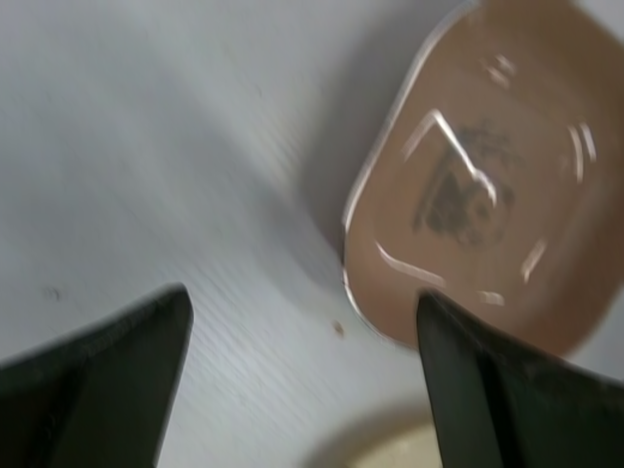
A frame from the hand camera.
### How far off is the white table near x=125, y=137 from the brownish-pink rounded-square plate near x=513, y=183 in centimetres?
Roughly 17.2 cm

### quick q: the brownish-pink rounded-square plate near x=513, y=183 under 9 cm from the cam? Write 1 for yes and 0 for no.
0

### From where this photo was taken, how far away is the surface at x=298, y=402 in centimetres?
Roughly 22.1 cm

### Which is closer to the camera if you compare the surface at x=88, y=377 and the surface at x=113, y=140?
The surface at x=88, y=377

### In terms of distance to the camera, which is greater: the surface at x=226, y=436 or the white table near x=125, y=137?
The surface at x=226, y=436

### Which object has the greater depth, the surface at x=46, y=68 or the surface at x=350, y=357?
The surface at x=350, y=357

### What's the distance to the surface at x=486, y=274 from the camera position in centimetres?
Roughly 23.3 cm

